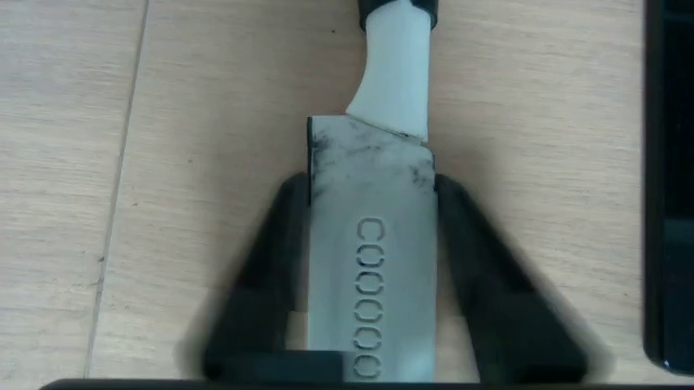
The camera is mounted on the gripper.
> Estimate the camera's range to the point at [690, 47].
15.1 cm
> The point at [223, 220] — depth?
14.6 cm
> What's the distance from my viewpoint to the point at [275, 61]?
15.7 cm
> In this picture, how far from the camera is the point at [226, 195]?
14.7 cm
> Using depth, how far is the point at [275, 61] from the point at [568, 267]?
15.5 cm
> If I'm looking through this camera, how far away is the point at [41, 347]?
13.6 cm
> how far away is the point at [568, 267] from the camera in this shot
14.9 cm
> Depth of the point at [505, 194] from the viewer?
15.2 cm
